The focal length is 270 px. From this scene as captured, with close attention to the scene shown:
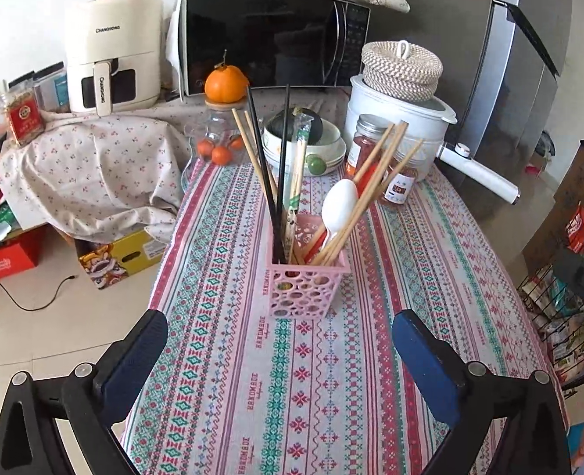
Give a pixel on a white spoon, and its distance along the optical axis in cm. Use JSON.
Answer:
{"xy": [339, 207], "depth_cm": 25.1}

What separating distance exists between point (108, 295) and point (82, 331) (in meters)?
0.131

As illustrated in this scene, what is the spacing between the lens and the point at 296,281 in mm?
255

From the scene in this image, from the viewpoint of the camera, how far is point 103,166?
46.5 cm

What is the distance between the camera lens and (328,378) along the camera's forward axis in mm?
258

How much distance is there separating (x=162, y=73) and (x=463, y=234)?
78.4cm

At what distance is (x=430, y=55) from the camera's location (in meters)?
0.394

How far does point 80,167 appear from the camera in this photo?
43.8 cm

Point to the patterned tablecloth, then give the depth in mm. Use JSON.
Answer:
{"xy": [325, 400], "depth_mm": 240}

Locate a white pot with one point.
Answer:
[395,117]

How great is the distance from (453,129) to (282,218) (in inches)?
24.11

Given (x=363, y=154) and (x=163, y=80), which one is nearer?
(x=363, y=154)

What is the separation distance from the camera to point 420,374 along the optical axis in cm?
8.2

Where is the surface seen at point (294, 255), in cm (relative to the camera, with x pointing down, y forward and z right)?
(1.9, 29.0, 0.3)

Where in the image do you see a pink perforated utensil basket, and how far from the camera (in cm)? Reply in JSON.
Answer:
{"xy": [306, 288], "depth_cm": 26.4}

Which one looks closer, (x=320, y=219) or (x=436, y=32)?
(x=320, y=219)

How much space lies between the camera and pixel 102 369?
6.0cm

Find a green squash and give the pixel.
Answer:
(314, 124)

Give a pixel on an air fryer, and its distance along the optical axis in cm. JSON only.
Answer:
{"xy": [112, 57], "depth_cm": 36.7}

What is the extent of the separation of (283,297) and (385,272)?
0.575 feet

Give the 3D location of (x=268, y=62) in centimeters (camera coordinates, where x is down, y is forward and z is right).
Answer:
(-38.9, 50.8, -4.9)

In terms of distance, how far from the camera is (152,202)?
597 mm

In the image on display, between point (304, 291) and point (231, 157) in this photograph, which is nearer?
point (304, 291)
